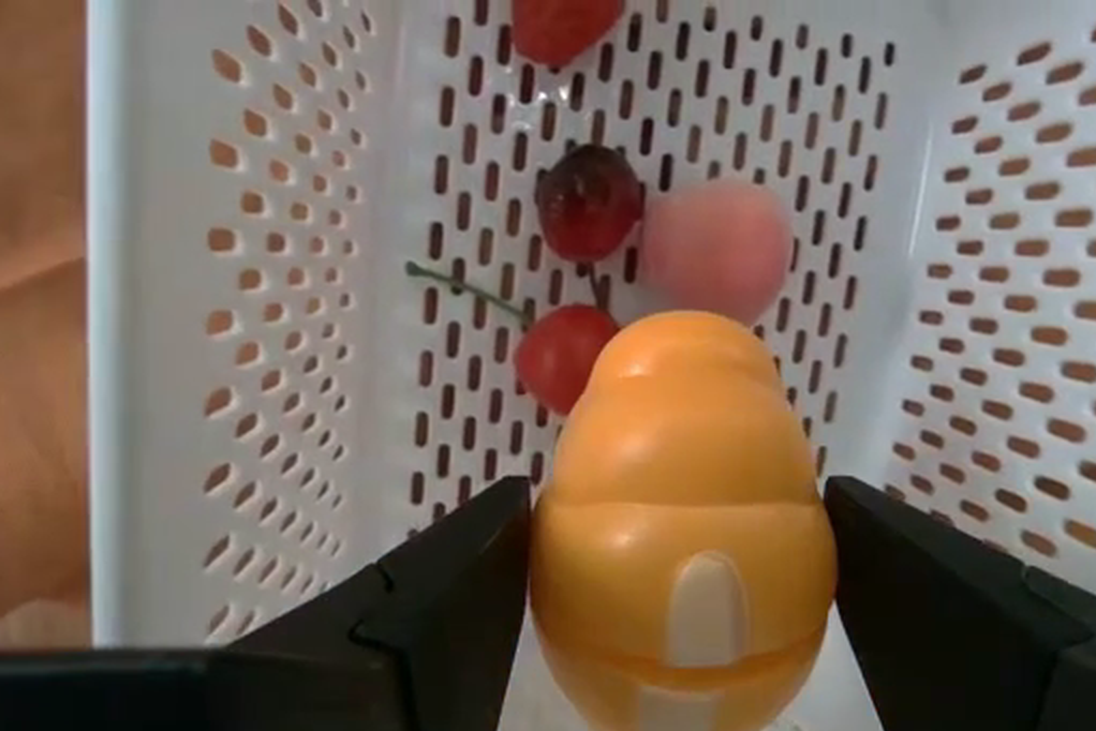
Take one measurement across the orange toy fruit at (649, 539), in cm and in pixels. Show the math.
True span: about 4.0 cm
Opposite edges: (532, 539), (833, 539)
Span in the image = 833 - 532 = 301 px
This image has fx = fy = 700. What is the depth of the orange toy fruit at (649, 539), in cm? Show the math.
Depth = focal length * true span / span in the image = 700 * 4.0 / 301 = 9.3 cm
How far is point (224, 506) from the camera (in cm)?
9.8
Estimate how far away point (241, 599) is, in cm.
10.7
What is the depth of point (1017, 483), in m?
0.14
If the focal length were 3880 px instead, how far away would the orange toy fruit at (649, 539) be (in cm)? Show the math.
Depth = focal length * true span / span in the image = 3880 * 4.0 / 301 = 51.6 cm
